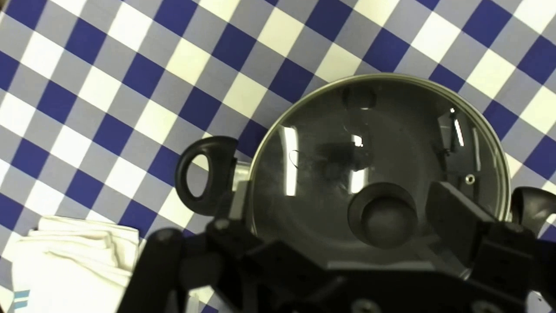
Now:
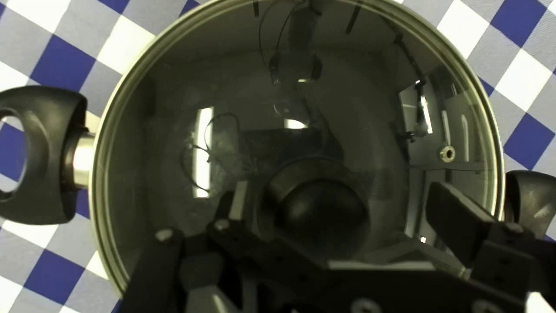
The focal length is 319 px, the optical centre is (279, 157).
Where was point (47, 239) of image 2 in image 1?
[188, 222]
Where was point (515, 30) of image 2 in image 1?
[537, 72]
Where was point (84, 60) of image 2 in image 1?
[215, 104]
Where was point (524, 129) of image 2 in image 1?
[544, 148]
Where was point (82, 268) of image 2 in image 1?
hidden
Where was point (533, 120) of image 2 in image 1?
[551, 140]
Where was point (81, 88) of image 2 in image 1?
[213, 122]
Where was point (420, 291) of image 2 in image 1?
on the gripper
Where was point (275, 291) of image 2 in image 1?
on the gripper
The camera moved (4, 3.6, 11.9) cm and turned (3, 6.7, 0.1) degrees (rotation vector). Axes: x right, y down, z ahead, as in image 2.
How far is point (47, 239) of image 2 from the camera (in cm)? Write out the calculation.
Match in image 1: (188, 222)
Lens distortion: small
Without the rotation = (188, 222) rotated by (-3, -6.7, -0.1) degrees = (145, 243)
Disparity in x = 145 − 47 = 98 px
Pixels from centre = 145 − 279 = -134 px
Depth = (focal length × move right − pixels from centre × move ahead) / disparity = (319 × 4 − (-134) × 11.9) / 98 = (1276 − (-1594.6)) / 98 = 2870.6 / 98 = 29.3 cm
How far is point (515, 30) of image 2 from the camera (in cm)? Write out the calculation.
Match in image 1: (537, 72)
Lens distortion: small
Without the rotation = (537, 72) rotated by (-3, -6.7, -0.1) degrees = (478, 95)
Disparity in y = 95 − 30 = 65 px
Pixels from centre = 95 − 157 = -62 px
Depth = (focal length × move down − pixels from centre × move ahead) / disparity = (319 × 3.6 − (-62) × 11.9) / 65 = (1148.4 − (-737.8)) / 65 = 1886.2 / 65 = 29.0 cm
